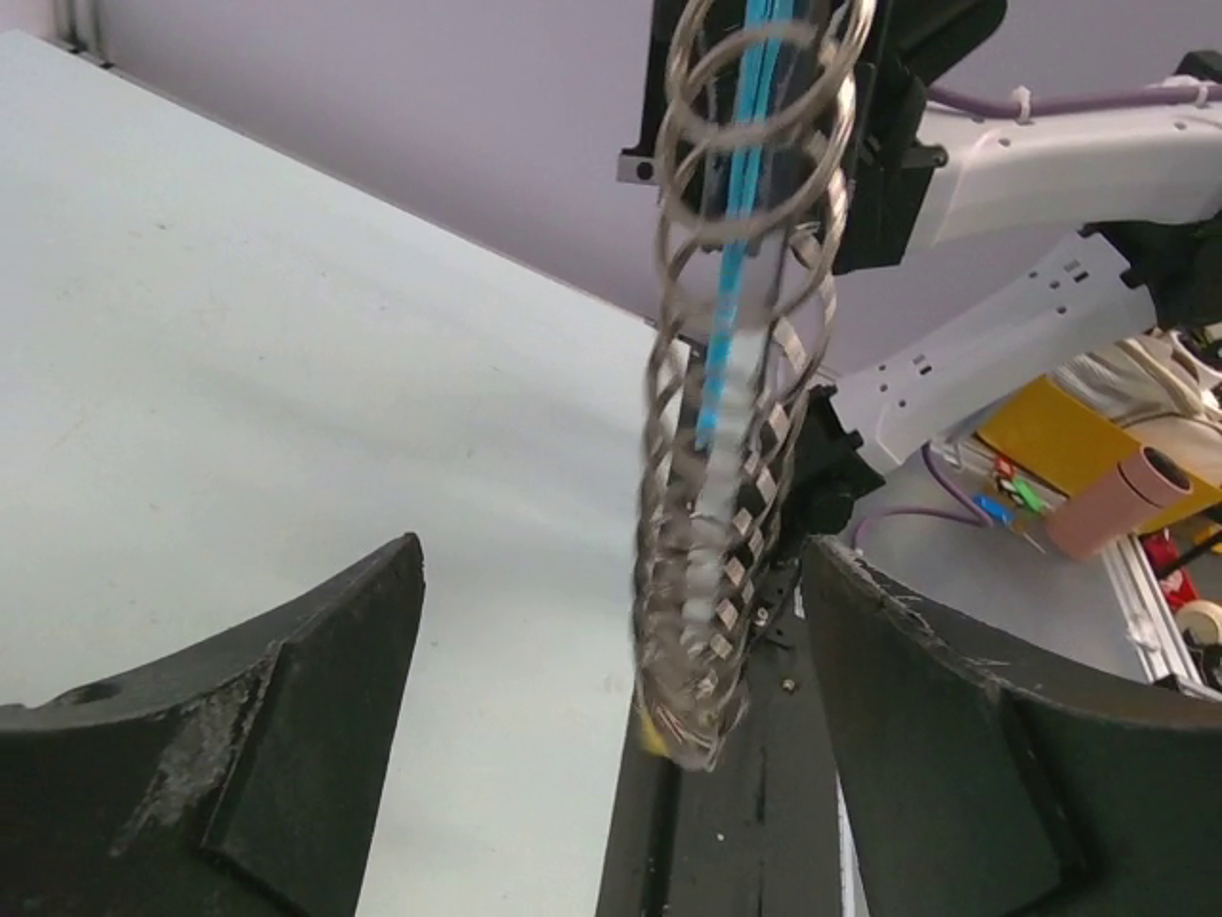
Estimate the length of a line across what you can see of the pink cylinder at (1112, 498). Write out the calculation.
Physical size ≈ 6.2 cm
Edge pixels: (1100, 480), (1133, 529)
Size in the image = √((1133 - 1100)² + (529 - 480)²) = 59 px
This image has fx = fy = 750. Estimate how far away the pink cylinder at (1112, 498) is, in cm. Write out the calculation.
Distance = focal length × physical size / size in the image = 750 × 6.2 / 59 = 78.8 cm
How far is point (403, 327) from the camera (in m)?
0.637
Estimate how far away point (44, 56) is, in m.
0.676
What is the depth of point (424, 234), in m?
0.737
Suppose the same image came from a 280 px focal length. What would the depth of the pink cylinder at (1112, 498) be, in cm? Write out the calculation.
Distance = focal length × physical size / size in the image = 280 × 6.2 / 59 = 29.4 cm
